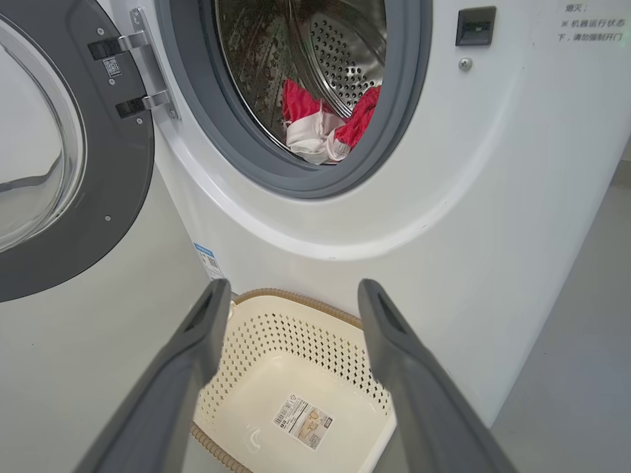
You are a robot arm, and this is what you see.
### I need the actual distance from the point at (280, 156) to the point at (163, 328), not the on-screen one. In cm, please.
47.7 cm

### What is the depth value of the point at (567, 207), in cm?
23.2 cm

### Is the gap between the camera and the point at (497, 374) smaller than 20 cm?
no

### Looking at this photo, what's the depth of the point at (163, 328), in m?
0.677 m

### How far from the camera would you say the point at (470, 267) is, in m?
0.303 m

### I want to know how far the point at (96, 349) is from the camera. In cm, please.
64.9 cm

